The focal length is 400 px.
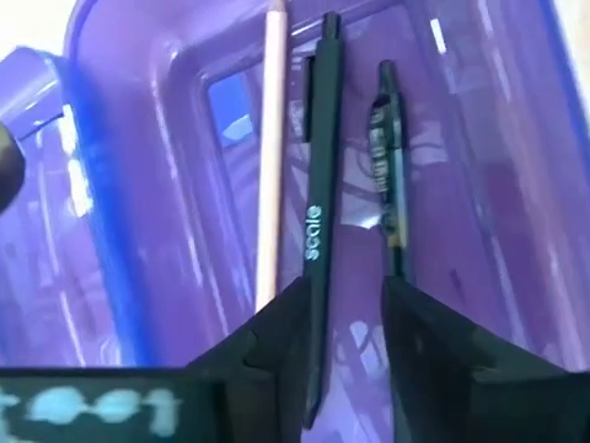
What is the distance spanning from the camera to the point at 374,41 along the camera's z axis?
0.133 metres

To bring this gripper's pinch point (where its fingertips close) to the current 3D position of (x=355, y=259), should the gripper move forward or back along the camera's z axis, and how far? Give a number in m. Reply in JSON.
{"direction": "forward", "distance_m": 0.030}

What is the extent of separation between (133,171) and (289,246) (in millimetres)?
65

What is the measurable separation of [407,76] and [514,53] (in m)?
0.032

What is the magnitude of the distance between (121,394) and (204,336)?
12.9cm

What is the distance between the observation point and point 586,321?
0.114 metres

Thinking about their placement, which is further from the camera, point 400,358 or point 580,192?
point 580,192

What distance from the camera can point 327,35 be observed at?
135 mm

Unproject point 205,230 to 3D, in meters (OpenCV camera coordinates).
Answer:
(-0.035, 0.004, 0.161)

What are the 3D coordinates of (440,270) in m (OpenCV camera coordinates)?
(0.048, 0.016, 0.128)

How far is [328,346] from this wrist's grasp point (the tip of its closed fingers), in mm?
44

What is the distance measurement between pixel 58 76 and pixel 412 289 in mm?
149

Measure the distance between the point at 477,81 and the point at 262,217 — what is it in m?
0.084

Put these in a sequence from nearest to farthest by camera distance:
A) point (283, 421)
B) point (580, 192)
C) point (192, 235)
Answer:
1. point (283, 421)
2. point (580, 192)
3. point (192, 235)

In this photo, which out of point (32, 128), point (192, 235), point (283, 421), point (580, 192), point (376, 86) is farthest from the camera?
point (32, 128)

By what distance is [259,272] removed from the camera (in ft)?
0.482

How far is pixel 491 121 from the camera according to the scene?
0.120 meters

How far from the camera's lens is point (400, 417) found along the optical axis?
134 mm

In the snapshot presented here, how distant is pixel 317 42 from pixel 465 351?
0.110 m

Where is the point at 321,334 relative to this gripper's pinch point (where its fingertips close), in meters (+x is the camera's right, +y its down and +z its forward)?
(-0.006, 0.019, 0.029)

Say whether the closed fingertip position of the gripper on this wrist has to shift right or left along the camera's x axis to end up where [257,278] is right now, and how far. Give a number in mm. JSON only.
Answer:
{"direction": "left", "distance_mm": 29}

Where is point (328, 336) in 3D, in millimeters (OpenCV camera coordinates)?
(12, 42, 144)

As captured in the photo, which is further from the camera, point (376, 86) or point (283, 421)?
point (376, 86)

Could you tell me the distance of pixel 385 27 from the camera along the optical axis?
0.131 metres

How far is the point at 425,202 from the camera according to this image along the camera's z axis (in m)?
0.129

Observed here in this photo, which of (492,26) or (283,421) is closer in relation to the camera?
(283,421)

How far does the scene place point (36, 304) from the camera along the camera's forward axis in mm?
205
